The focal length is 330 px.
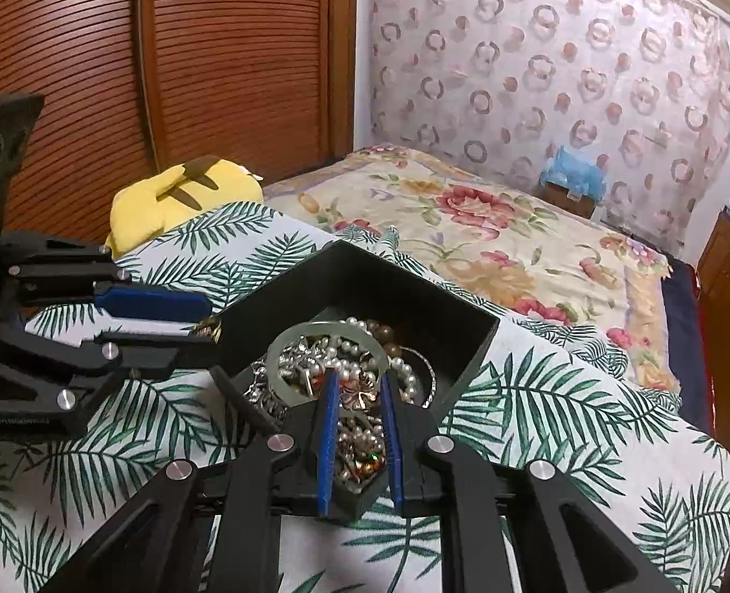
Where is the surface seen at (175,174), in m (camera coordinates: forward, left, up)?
(0.588, 0.403, 0.262)

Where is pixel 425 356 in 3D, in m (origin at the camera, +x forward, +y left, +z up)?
(0.219, -0.041, -0.040)

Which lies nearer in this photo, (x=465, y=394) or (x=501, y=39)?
(x=465, y=394)

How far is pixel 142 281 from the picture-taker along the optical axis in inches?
11.47

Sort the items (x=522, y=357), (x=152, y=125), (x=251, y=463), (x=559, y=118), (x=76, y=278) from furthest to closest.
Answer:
1. (x=559, y=118)
2. (x=152, y=125)
3. (x=522, y=357)
4. (x=76, y=278)
5. (x=251, y=463)

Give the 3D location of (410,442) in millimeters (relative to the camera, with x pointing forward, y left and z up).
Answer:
(82, -12, -39)

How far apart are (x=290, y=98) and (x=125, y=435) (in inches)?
46.24

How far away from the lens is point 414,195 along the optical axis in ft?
3.560

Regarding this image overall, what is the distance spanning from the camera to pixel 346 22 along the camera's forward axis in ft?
4.913

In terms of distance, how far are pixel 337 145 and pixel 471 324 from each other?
1.384m

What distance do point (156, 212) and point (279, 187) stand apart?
0.445 metres

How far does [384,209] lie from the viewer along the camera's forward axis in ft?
3.265

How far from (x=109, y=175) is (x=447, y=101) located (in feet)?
5.985

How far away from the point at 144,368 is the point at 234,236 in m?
0.275

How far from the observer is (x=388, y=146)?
134.8 centimetres

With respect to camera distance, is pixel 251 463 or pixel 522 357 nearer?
pixel 251 463

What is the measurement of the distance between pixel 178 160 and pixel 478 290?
868mm

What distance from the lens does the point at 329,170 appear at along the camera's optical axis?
1.122 meters

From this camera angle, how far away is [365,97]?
197.3cm

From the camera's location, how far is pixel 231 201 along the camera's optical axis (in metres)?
0.649

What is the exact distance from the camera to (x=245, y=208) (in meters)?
0.403

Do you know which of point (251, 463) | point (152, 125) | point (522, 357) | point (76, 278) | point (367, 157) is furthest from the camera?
point (367, 157)

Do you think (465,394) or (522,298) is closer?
(465,394)
